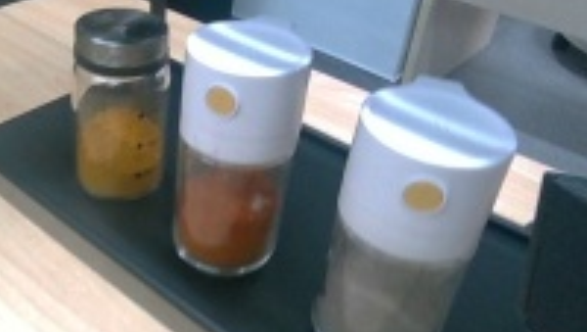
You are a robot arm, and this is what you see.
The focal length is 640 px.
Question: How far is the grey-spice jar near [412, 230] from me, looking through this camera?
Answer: 28.2 centimeters

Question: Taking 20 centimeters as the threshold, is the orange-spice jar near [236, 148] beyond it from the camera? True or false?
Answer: true

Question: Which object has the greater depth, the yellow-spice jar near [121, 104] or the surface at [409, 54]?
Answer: the surface at [409, 54]

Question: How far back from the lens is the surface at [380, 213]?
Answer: 28.2 centimeters

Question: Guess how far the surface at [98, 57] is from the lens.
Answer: 36.5 centimeters

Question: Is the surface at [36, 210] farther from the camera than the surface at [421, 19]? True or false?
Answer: false

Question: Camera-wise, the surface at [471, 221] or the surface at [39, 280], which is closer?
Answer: the surface at [471, 221]

